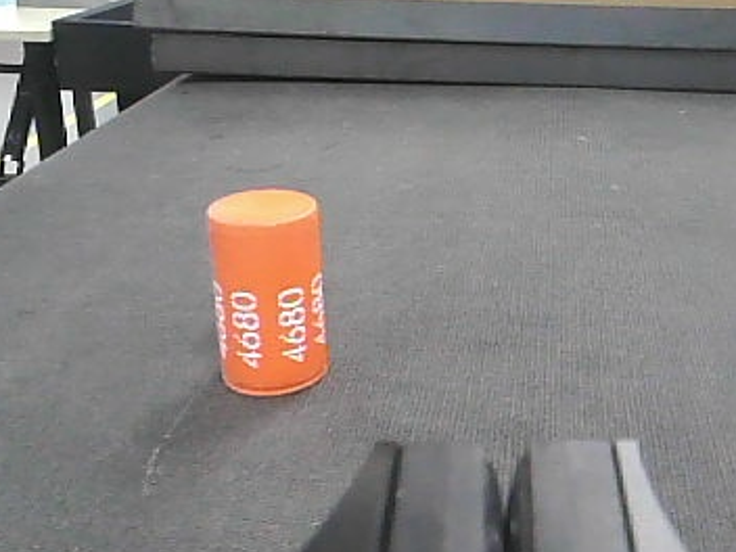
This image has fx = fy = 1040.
- Give your best guess for how wide the orange can is. [centimeters]
= 4.4
- Okay, and how long is the orange can? [centimeters]
= 8.8
- Need depth of the orange can from the camera. [centimeters]
= 41.9
